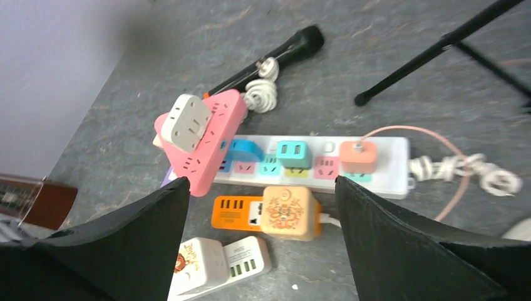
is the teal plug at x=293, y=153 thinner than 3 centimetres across No
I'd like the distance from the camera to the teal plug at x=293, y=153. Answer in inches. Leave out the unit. 13.8
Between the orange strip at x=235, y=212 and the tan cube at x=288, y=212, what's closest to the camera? tan cube
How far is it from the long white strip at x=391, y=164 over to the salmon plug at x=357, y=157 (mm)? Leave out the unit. 57
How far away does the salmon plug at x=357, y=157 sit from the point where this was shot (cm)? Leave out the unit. 32.2
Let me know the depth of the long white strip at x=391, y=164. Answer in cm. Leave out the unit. 34.5
